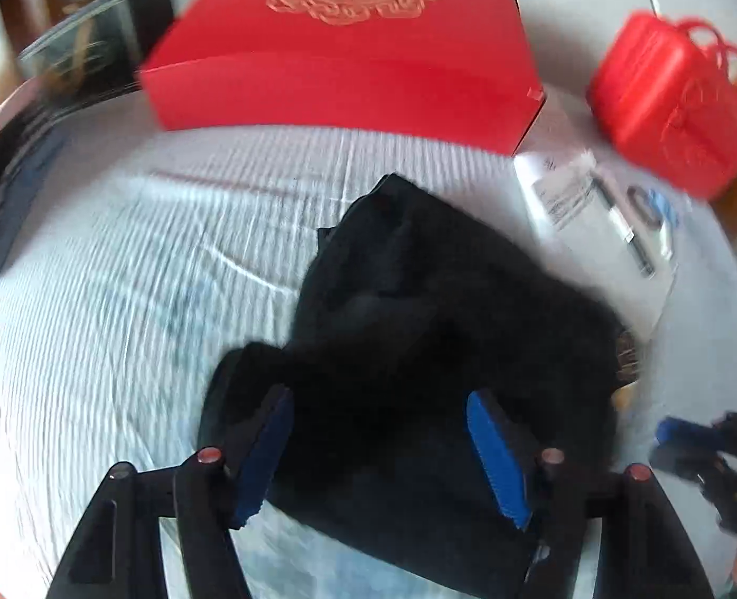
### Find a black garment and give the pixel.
(431, 320)

